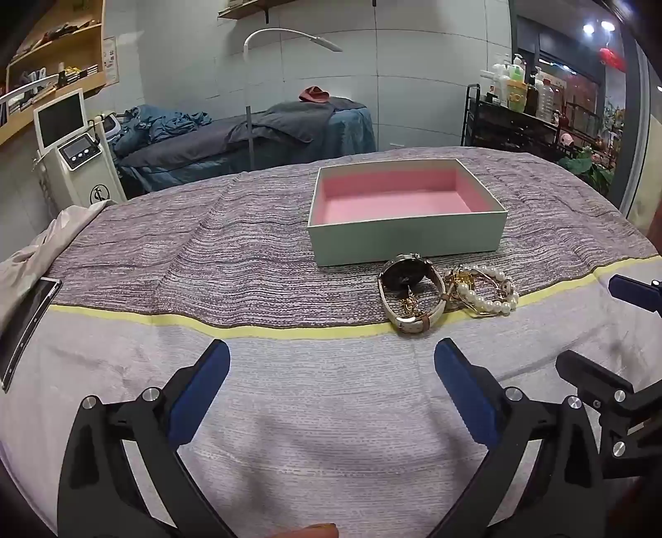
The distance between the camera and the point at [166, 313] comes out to 19.9 cm.
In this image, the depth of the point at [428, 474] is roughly 9.6 cm.
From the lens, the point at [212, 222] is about 33.5 cm away.
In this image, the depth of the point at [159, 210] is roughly 39.5 cm.
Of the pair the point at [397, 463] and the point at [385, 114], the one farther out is the point at [385, 114].
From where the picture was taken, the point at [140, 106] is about 111.2 cm away.
